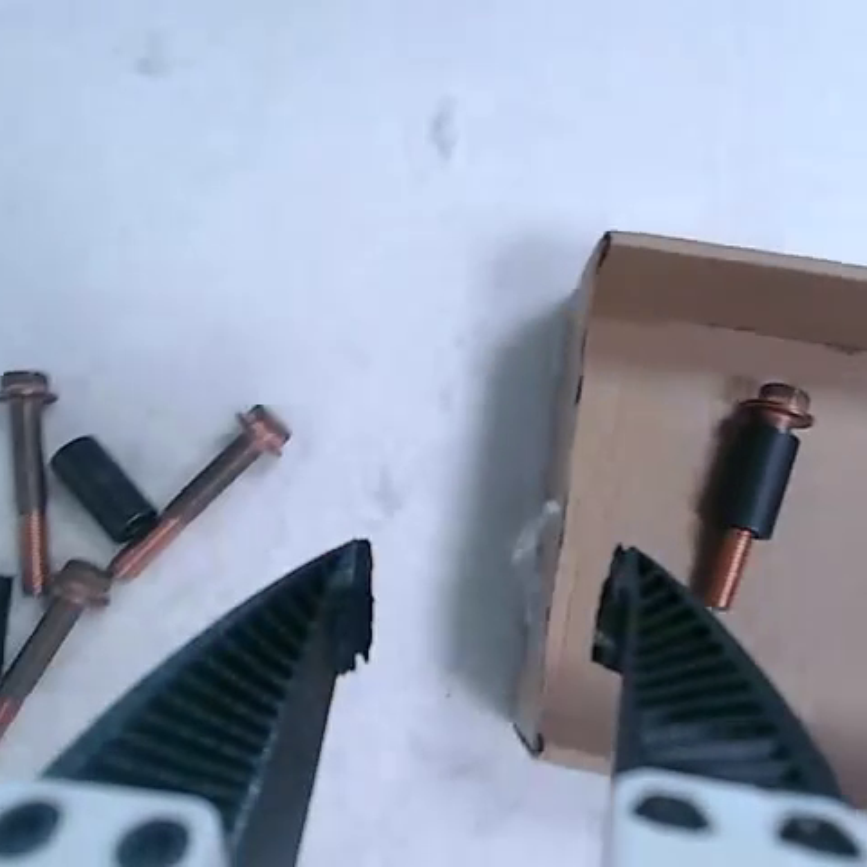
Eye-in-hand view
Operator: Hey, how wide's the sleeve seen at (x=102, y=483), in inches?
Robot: I'd say 0.6 in.
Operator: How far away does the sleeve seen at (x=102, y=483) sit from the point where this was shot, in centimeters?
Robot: The depth is 25.6 cm.
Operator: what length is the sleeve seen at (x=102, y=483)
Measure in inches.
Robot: Looks like 1.4 in.
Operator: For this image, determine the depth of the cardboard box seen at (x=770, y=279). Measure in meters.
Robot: That's 0.234 m.
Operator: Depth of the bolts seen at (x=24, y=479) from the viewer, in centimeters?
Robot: 26.3 cm from the camera.
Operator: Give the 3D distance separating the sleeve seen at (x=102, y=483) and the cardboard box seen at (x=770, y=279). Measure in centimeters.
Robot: About 21.0 cm apart.
